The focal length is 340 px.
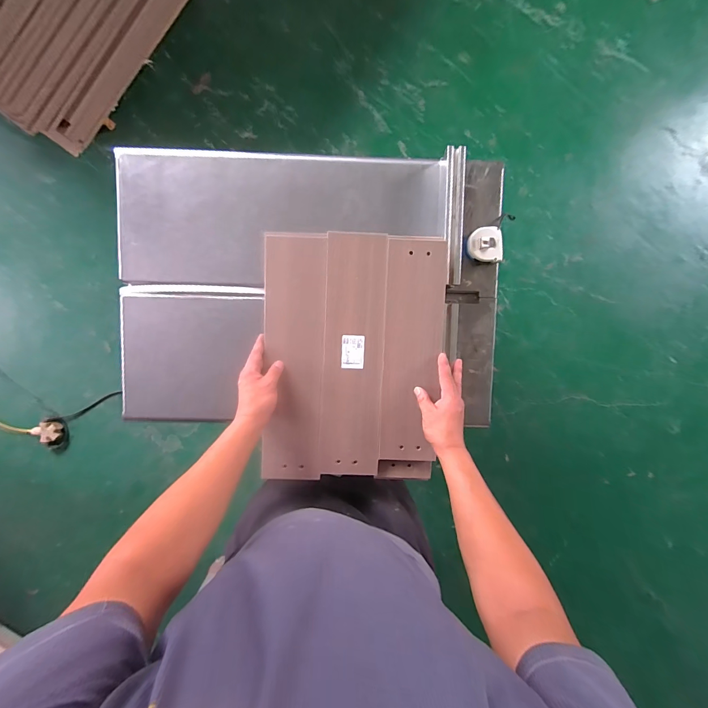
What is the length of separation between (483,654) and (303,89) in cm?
192.5

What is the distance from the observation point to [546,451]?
187.9 centimetres

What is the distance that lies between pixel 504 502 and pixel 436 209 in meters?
1.666

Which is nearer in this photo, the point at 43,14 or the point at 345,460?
the point at 345,460

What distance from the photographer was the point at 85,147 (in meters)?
1.444

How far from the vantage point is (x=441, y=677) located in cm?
24.6

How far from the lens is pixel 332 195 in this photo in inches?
27.15

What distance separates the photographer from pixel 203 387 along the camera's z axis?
0.748m

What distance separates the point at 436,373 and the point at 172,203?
2.076 feet

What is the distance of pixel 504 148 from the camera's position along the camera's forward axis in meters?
1.619

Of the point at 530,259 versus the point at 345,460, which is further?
the point at 530,259

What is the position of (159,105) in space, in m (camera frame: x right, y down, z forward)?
(-0.891, -1.140, 1.541)

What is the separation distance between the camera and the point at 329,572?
1.094 ft

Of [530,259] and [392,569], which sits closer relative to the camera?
[392,569]

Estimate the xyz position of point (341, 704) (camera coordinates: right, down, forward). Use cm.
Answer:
(-0.8, 21.6, 20.7)

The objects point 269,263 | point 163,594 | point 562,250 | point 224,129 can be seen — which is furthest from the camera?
point 562,250

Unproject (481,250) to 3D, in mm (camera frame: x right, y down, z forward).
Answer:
(259, -211, 686)

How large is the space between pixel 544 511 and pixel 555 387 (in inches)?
26.16

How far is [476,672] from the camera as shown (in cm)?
25.7

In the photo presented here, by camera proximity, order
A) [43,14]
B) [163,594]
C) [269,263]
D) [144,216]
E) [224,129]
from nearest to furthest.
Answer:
[163,594] < [269,263] < [144,216] < [43,14] < [224,129]

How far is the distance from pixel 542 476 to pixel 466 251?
66.17 inches

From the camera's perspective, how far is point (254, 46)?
4.980 feet

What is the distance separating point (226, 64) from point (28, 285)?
134.7 cm
